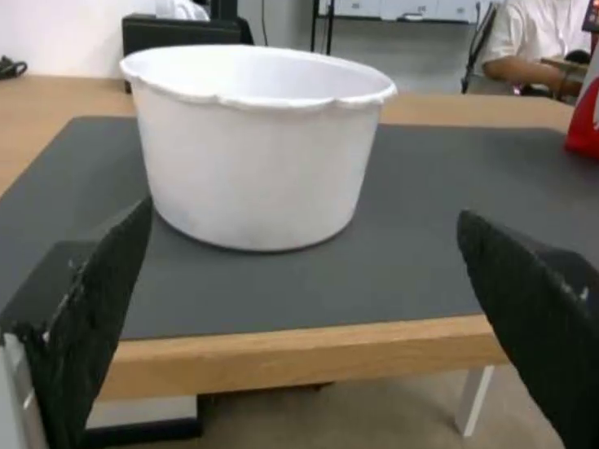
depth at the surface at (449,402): 134.4 cm
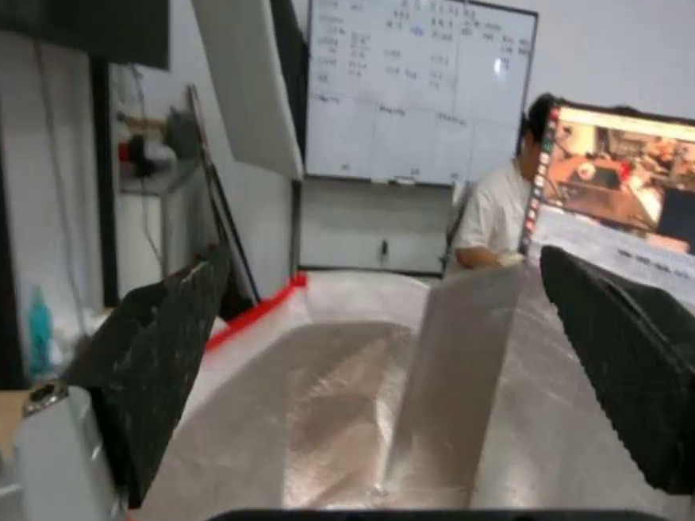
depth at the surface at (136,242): 172.8 cm
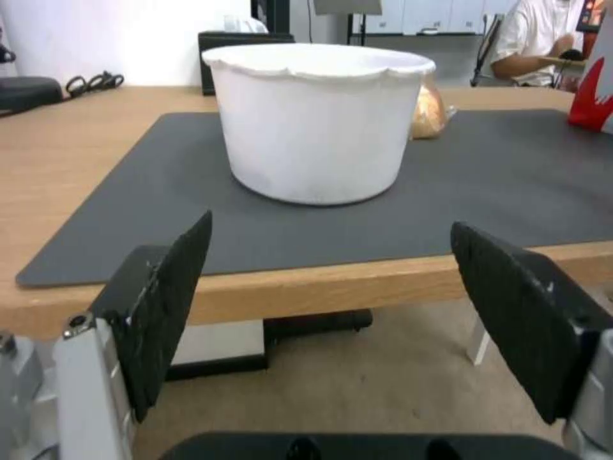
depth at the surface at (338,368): 116.6 cm
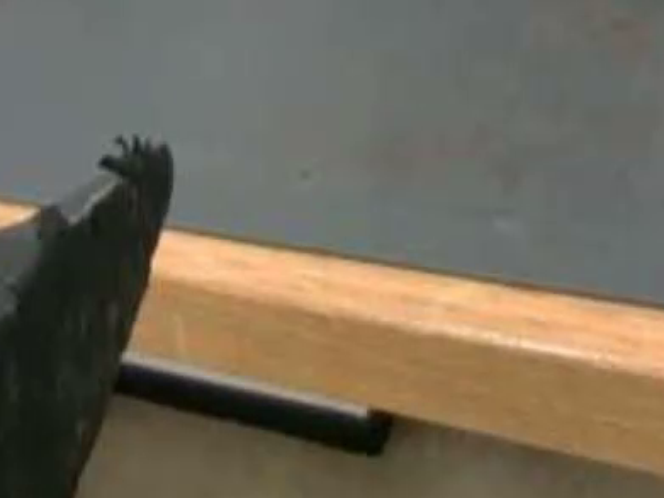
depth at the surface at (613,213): 24.1 cm
